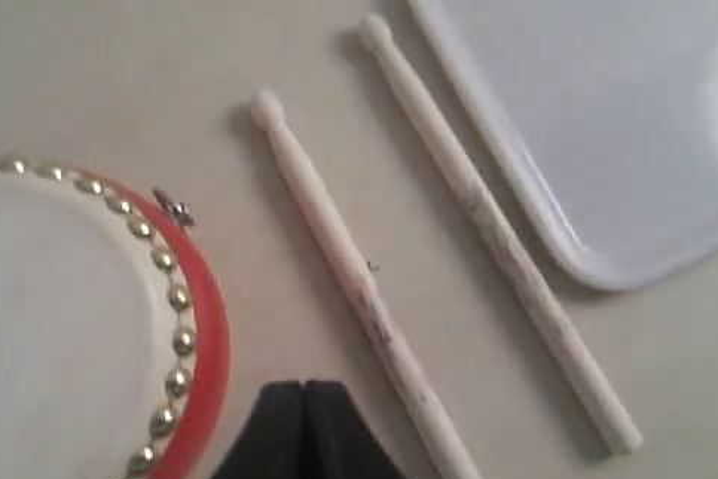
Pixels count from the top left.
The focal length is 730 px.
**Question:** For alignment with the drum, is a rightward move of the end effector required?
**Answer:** No.

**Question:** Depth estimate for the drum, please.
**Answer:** Approx. 20.5 cm.

